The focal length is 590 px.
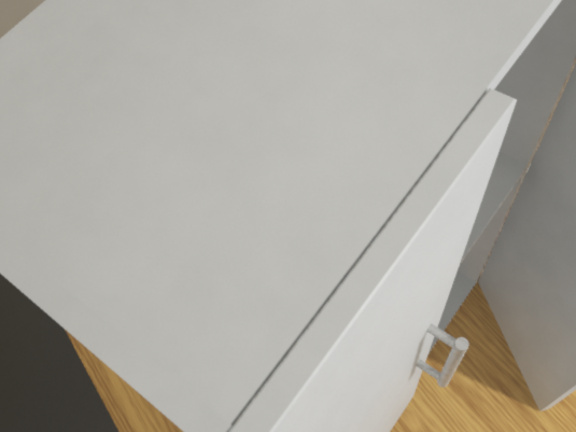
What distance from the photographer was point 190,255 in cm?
26.2

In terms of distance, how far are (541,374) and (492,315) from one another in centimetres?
13.3

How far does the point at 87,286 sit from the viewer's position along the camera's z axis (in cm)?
26.1

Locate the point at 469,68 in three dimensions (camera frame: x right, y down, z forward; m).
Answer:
(0.090, -0.073, 0.296)

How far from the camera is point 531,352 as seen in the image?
2.573 ft

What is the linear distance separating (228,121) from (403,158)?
8.8 centimetres

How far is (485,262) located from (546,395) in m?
0.19

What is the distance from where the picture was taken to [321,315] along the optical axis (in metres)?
0.24

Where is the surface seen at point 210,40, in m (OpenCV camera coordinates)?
(-0.043, -0.096, 0.326)

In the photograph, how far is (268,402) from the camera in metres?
0.23

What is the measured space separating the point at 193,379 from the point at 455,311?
28.19 inches

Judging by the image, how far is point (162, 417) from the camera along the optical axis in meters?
0.87

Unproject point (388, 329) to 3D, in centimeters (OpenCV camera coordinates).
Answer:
(5.5, 6.2, 32.5)

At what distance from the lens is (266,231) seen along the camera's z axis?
26.4cm

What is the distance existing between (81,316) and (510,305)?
684mm

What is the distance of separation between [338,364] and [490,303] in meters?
0.69

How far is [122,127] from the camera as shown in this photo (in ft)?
0.99

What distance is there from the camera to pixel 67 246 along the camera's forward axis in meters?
0.27
